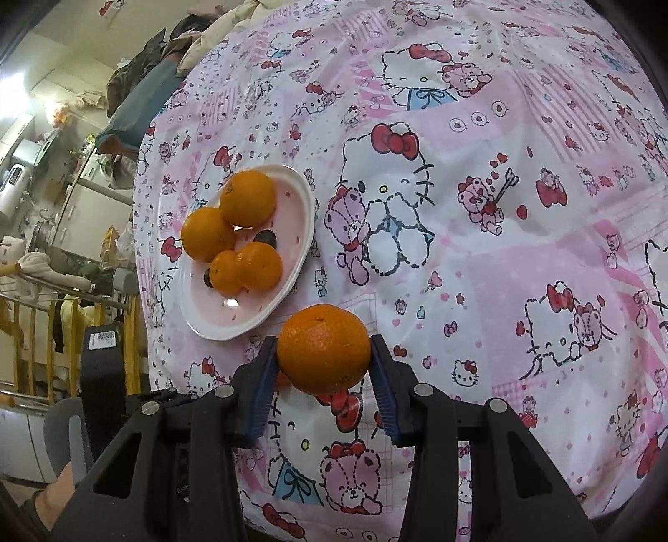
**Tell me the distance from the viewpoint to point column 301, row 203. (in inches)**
9.2 in

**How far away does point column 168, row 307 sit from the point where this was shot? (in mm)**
290 mm

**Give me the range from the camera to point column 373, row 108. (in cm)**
21.3 cm

